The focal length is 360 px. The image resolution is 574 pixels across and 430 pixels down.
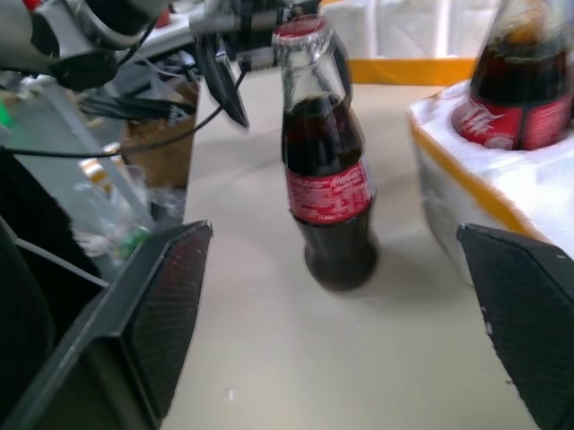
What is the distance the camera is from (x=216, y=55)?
10.30 inches

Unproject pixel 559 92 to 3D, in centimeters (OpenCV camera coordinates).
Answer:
(14.3, -6.3, 18.1)

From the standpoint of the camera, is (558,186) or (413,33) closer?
(558,186)

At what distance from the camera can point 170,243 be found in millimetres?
73

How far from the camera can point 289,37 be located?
0.159 meters

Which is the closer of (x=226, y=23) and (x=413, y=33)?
(x=226, y=23)

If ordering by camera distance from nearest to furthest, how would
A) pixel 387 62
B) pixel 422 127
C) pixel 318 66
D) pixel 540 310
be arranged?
pixel 540 310 < pixel 318 66 < pixel 422 127 < pixel 387 62

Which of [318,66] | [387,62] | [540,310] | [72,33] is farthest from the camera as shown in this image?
[387,62]

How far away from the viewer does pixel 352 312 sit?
0.808ft

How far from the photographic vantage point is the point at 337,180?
19.4 centimetres

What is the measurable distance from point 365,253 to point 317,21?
14.6 cm

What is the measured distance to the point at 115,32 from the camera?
0.328 metres

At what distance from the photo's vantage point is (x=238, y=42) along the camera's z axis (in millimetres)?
259

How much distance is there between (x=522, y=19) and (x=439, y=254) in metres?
0.156

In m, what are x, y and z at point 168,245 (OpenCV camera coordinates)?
(-0.024, 0.006, 0.072)

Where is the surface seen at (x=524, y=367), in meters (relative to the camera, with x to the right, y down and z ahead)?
(0.050, 0.032, 0.072)

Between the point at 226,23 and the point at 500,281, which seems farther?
the point at 226,23

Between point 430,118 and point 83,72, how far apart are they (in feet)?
1.068

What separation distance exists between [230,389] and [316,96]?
7.30 inches

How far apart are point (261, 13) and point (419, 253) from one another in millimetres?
209

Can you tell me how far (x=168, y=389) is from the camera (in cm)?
6.9

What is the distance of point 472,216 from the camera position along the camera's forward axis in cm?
19.9

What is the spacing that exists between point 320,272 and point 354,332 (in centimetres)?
4.7
